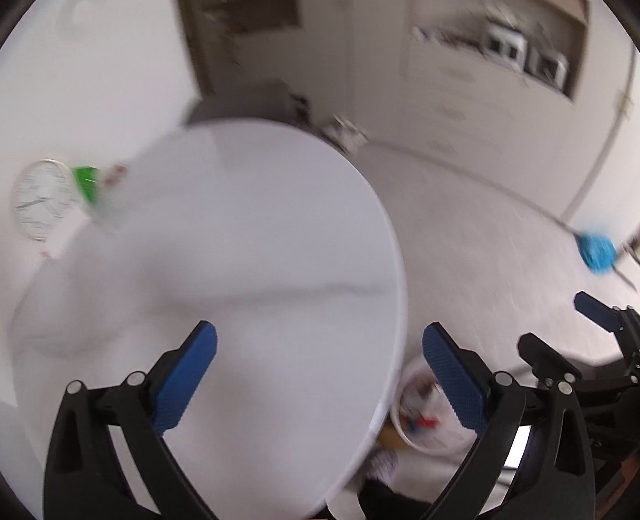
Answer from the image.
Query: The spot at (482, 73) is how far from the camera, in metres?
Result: Approximately 1.023 m.
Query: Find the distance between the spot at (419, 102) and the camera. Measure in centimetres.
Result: Approximately 144.0 cm.
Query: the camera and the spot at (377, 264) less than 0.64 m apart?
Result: Yes.
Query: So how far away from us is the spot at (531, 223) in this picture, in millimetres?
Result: Approximately 1401 mm.
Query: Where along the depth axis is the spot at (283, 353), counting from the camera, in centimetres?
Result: Approximately 34.2 cm.
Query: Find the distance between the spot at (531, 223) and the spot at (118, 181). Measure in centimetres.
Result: Approximately 239.2 cm.
